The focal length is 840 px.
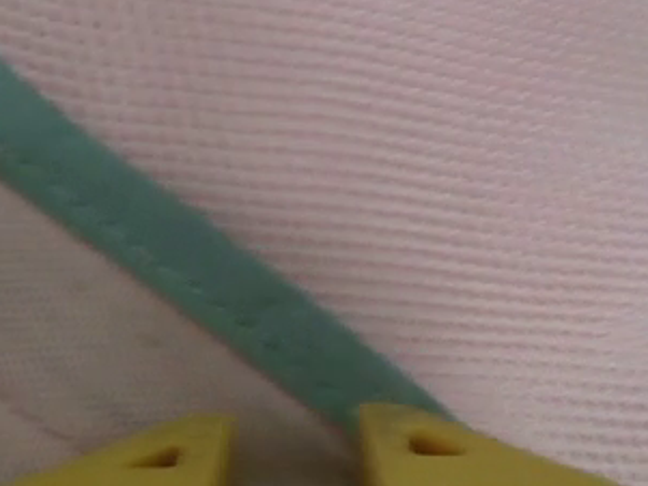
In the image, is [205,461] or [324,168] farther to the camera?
[324,168]

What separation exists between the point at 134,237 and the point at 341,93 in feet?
0.105

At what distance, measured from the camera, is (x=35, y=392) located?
97 millimetres

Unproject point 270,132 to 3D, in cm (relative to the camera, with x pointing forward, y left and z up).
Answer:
(10.4, 0.7, 1.4)

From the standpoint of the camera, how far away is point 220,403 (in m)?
0.102

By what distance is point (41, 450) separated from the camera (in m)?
0.097

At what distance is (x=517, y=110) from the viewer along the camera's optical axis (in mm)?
117

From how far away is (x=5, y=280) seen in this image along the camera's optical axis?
0.316 ft

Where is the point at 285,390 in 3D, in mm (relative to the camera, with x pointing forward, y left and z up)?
(104, 5, -17)

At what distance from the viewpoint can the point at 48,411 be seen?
9.7 cm

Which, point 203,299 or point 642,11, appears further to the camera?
point 642,11

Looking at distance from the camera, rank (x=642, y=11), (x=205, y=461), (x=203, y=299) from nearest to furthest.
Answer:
1. (x=205, y=461)
2. (x=203, y=299)
3. (x=642, y=11)

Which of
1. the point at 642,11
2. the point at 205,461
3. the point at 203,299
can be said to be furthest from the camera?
the point at 642,11

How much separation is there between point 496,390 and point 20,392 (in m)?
0.059

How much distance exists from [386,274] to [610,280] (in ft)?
0.111

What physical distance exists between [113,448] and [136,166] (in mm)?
33

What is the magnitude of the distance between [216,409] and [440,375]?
29 millimetres

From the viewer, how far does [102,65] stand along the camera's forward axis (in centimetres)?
9.8

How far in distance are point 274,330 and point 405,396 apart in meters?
0.019

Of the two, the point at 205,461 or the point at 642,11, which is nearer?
the point at 205,461

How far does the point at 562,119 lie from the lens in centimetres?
12.0

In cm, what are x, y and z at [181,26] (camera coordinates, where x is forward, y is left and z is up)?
(10.2, 1.8, 2.7)

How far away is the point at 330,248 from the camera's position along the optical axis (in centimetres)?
10.6
